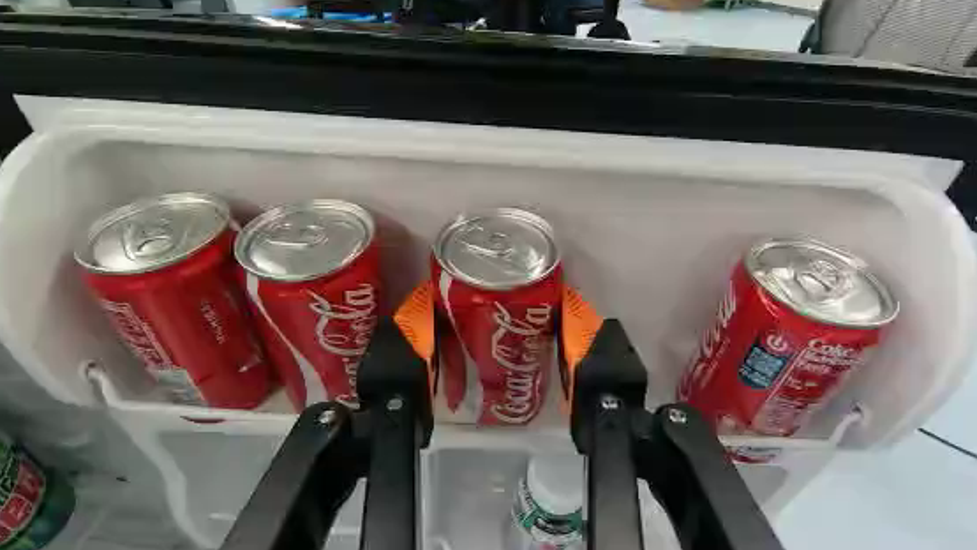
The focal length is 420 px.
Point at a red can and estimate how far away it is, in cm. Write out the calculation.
Position in the image: (496, 261)
Opposite edges: (441, 316), (558, 316)
Span in pixels = 558 - 441 = 117 px
True span: about 4.8 cm
Distance = focal length * true span / span in pixels = 420 * 4.8 / 117 = 17.2 cm
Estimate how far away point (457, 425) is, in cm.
21.4
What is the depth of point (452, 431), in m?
0.21
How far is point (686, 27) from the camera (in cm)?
474.4
